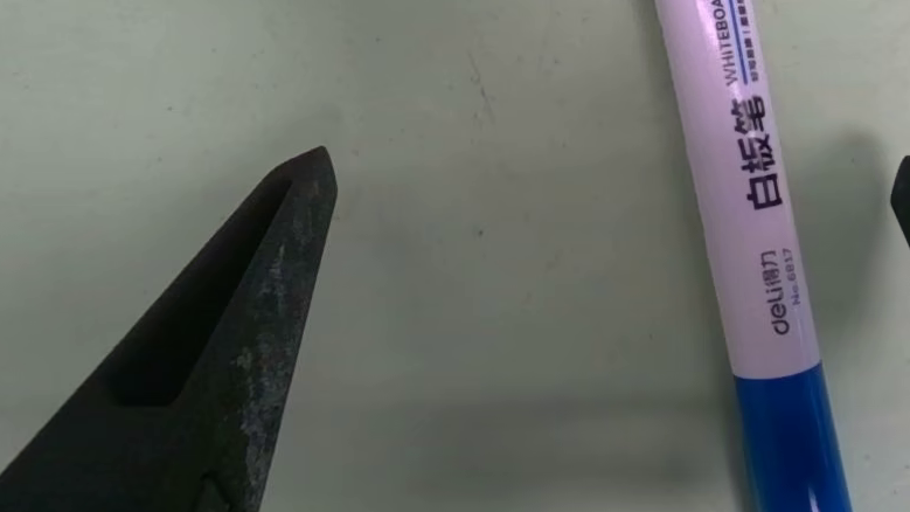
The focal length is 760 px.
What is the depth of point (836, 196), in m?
0.14
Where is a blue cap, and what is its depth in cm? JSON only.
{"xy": [800, 483], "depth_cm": 12.8}
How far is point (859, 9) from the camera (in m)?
0.14
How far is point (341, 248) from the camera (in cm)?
14.9
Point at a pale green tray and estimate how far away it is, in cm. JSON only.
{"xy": [159, 6], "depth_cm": 15.1}
